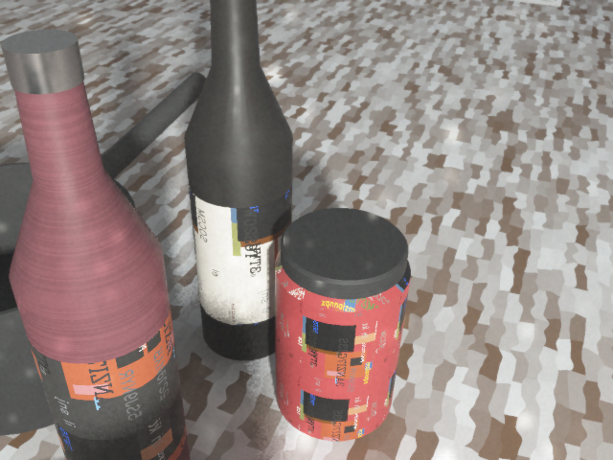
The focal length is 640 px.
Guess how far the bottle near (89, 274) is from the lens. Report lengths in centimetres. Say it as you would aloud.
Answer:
thirty centimetres
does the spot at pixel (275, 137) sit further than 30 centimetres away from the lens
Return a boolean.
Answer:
true
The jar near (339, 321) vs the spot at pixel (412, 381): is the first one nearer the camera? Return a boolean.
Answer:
true
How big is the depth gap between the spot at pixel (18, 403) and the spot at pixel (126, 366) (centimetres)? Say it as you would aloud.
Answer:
twelve centimetres
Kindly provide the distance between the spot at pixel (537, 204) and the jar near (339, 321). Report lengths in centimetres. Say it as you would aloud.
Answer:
forty-three centimetres
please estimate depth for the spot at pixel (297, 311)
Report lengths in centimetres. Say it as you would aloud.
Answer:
forty centimetres
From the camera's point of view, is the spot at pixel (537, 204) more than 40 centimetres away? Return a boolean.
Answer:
true
